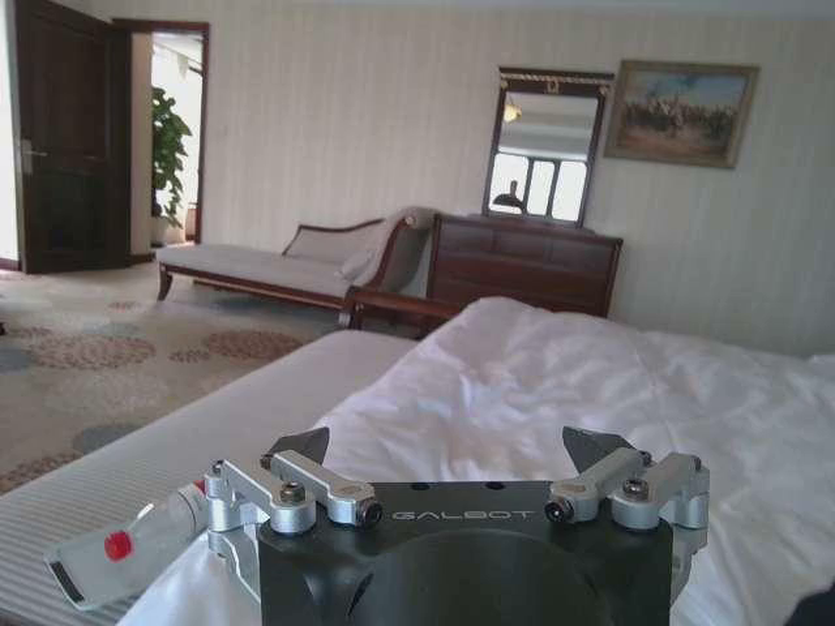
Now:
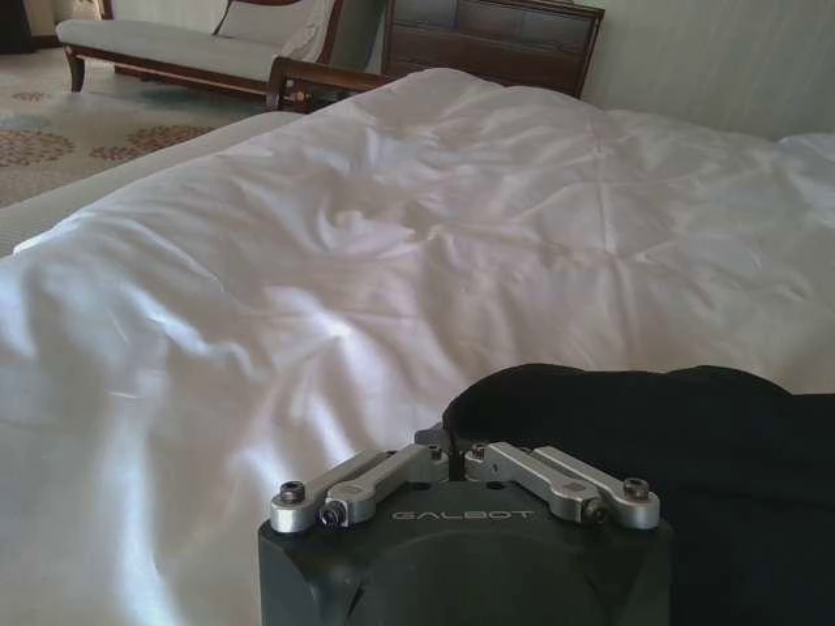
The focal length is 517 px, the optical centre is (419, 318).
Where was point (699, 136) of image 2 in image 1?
[737, 362]
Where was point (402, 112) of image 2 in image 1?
[477, 350]
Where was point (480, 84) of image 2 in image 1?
[531, 311]
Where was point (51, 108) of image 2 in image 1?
[140, 316]
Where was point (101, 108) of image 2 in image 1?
[181, 315]
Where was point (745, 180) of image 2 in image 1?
[794, 413]
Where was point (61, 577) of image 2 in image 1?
out of view
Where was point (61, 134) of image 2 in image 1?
[147, 339]
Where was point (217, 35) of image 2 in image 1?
[286, 255]
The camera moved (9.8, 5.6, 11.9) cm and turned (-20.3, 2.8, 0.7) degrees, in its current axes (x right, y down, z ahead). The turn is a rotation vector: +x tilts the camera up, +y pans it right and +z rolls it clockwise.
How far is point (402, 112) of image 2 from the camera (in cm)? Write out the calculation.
Match in image 1: (477, 350)
Lens distortion: small
Without the rotation = (477, 350) rotated by (20.3, -2.8, -0.7) degrees = (452, 162)
Shift in x = 452 - 402 = 50 px
Pixels from centre = 452 - 419 = 33 px
Depth = (focal length * move right - pixels from centre * move ahead) / shift = (517 * 9.8 - 33 * 11.9) / 50 = (5066.6 - 392.7) / 50 = 4673.9 / 50 = 93.5 cm
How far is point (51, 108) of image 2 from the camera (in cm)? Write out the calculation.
Match in image 1: (140, 316)
Lens distortion: small
Without the rotation = (140, 316) rotated by (20.3, -2.8, -0.7) degrees = (85, 126)
Shift in x = 85 - 51 = 34 px
Pixels from centre = 85 - 419 = -334 px
Depth = (focal length * move right - pixels from centre * move ahead) / shift = (517 * 9.8 - (-334) * 11.9) / 34 = (5066.6 - (-3974.6)) / 34 = 9041.2 / 34 = 265.9 cm
